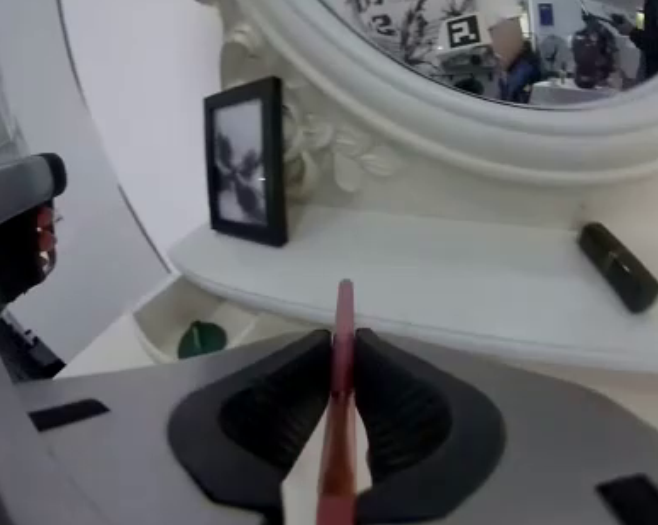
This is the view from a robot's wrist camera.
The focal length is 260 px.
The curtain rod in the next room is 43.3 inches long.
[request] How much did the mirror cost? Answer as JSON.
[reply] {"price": null, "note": "can't tell from the photo"}
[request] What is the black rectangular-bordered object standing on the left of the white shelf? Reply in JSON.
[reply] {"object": "picture frame"}
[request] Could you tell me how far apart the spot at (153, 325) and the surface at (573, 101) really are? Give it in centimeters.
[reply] 44.6 centimeters.
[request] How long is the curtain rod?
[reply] The curtain rod is 43.3 inches long.
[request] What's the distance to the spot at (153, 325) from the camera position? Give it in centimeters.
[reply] 26.4 centimeters.
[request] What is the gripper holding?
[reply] A thin reddish stick-like object
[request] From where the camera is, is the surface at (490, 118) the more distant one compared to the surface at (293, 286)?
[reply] No.
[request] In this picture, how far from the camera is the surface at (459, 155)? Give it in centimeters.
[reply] 16.4 centimeters.
